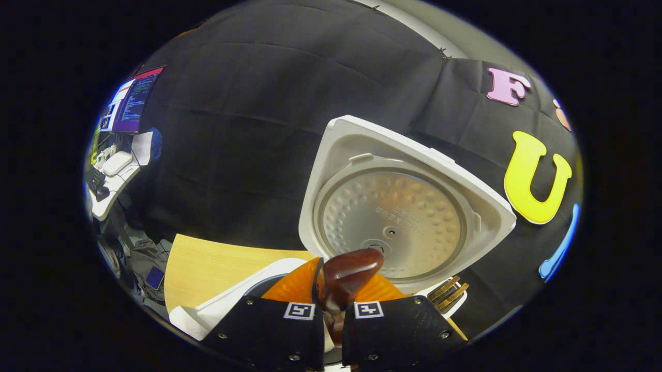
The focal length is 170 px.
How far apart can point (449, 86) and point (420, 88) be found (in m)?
0.164

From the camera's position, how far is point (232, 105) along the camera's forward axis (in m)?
0.525

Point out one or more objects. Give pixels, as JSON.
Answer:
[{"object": "chopstick holder", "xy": [455, 299]}, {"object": "light wooden table", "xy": [206, 263]}, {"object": "dark brown wooden spoon", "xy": [351, 268]}, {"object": "monitor", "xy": [131, 98]}]

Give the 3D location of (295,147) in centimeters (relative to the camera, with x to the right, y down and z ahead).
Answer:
(-16.5, -21.0, 70.8)

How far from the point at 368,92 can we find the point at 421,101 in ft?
0.827

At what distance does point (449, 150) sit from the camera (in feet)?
1.718

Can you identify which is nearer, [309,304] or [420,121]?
[309,304]

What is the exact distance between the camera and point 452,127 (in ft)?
1.644

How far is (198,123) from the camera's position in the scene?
48.7cm

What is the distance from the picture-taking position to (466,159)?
47.2cm

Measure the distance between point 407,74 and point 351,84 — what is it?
0.282m

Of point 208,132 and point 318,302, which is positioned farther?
point 208,132

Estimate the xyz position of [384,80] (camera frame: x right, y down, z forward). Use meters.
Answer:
(0.232, -0.551, 0.565)

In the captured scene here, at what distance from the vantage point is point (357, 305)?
0.217ft

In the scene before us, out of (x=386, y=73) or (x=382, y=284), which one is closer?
(x=382, y=284)

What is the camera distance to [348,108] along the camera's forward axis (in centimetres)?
66.1

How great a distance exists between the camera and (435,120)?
21.58 inches

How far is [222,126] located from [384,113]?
738mm
